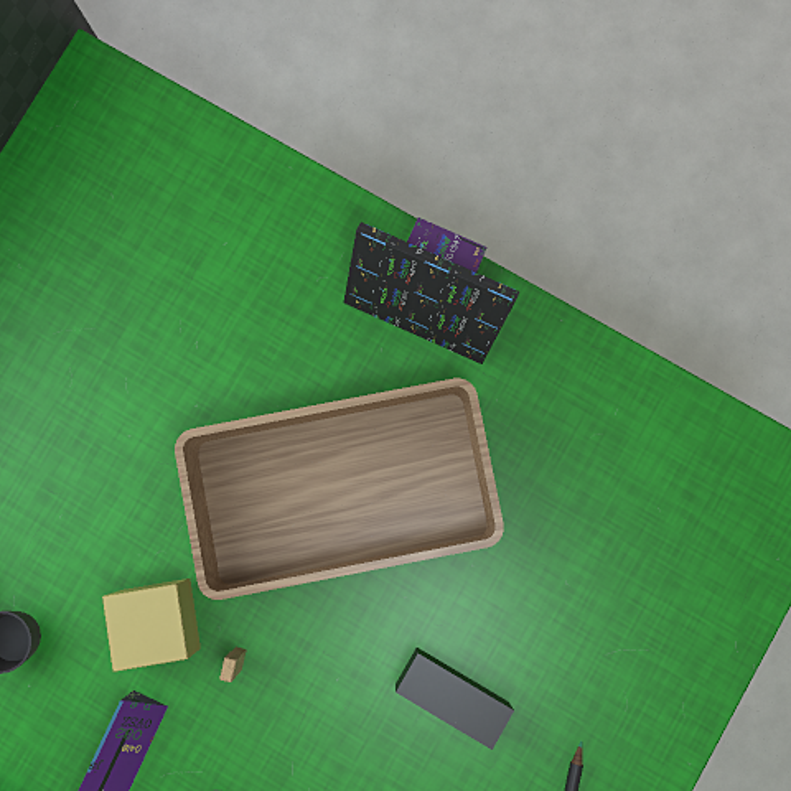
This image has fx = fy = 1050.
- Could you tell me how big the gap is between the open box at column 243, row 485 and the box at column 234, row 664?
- 46 mm
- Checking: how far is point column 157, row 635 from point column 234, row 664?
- 65 mm
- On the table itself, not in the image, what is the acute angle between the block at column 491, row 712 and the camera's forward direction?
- 64°
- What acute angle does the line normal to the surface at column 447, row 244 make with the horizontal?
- 90°
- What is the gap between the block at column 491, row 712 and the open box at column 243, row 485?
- 74 mm
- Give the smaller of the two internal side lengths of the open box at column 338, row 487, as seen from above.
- 121 mm
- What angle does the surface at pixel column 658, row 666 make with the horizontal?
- 0°
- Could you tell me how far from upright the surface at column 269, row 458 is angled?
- 90°
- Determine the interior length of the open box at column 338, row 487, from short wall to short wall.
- 228 mm
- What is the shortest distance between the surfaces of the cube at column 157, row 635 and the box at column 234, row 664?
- 28 mm
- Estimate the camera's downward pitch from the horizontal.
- 84°
